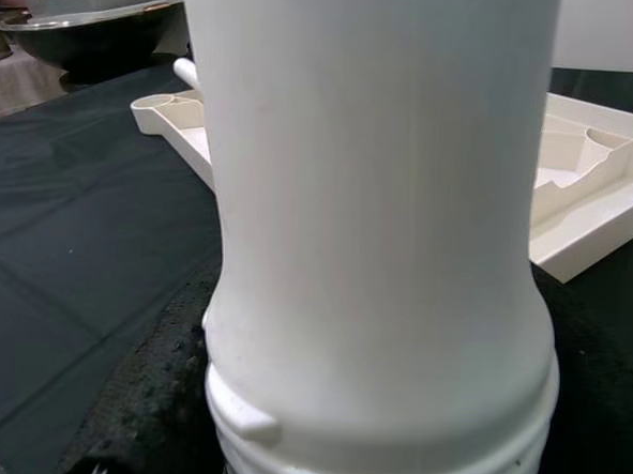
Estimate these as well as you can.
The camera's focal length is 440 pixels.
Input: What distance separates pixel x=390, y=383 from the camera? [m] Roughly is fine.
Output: 0.06 meters
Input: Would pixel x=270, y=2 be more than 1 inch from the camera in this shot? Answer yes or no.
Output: yes
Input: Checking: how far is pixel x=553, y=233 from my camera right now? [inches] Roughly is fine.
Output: 12 inches
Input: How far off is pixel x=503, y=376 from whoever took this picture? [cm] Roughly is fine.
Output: 6 centimeters
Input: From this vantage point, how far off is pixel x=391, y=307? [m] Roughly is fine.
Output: 0.06 meters
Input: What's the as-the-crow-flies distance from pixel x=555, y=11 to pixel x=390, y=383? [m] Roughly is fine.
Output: 0.05 meters
